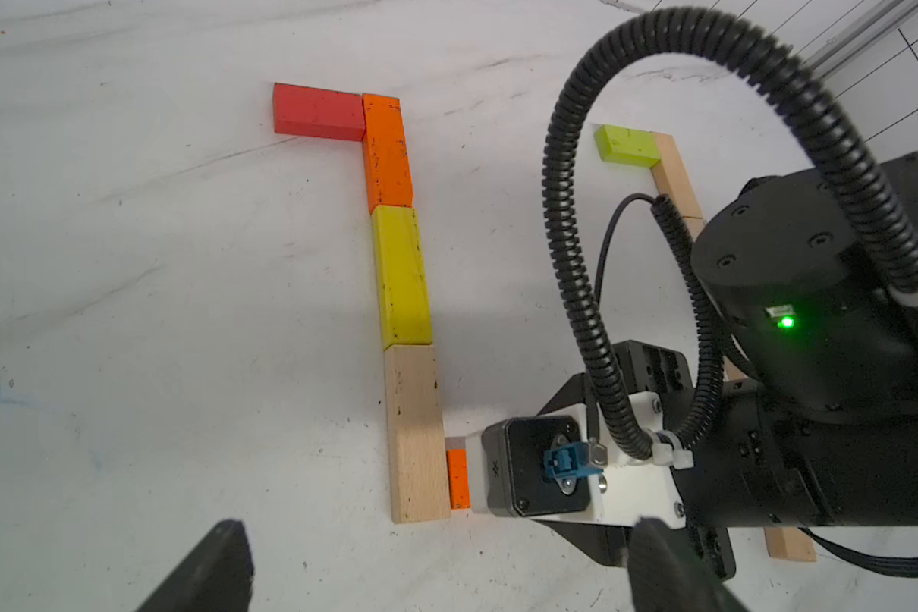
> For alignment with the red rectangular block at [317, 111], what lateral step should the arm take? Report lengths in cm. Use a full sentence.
Seen from the wrist camera, the red rectangular block at [317, 111] is offset from the fingertips by 7.5 cm to the left.
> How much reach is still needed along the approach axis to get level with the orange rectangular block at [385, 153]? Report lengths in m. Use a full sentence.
In the gripper's forward direction, the gap from the tips to the orange rectangular block at [385, 153] measures 0.281 m.
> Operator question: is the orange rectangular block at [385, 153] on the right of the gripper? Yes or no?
No.
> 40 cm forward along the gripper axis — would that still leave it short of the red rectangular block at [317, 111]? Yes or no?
No.
